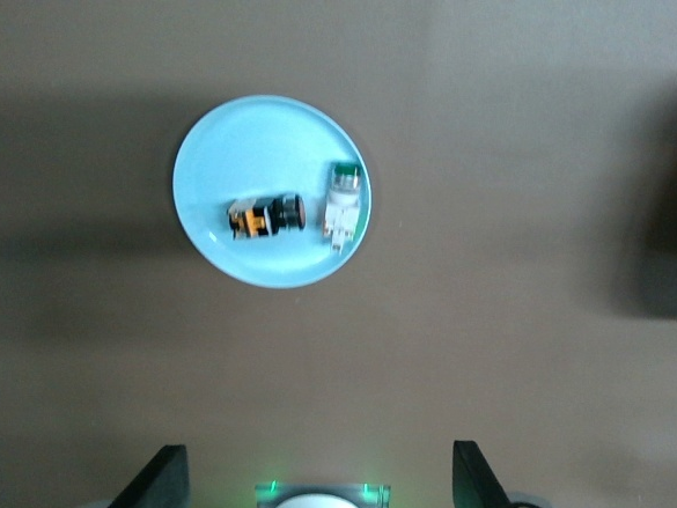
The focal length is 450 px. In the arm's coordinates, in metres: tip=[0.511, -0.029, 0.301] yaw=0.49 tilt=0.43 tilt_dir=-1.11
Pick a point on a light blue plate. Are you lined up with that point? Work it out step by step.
Light blue plate: at (259, 145)
Spot straight below the gripper: (343, 200)
Error right in the image: about -0.076 m
Error up in the image: about 0.044 m
Image right, in the arm's axes = (cos(yaw), sin(yaw)) = (cos(0.49), sin(0.49)) = (0.882, 0.471)
Image up, in the arm's axes = (-sin(yaw), cos(yaw)) = (-0.471, 0.882)
Move = error right * image right + error up * image up = -0.076 * (0.882, 0.471) + 0.044 * (-0.471, 0.882) = (-0.088, 0.003) m
Goal = tip + move = (0.511, -0.029) + (-0.088, 0.003) = (0.423, -0.026) m
Distance to move = sqrt((-0.088)^2 + 0.003^2) = 0.088 m
Lined up (within 0.02 m)? 0.088 >= 0.02, so no
